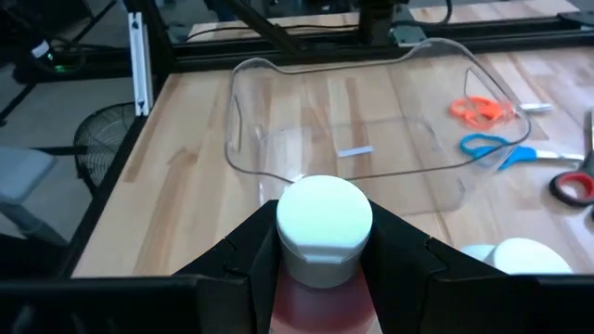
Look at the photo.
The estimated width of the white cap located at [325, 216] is 0.028 meters.
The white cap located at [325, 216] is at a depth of 0.090 meters.
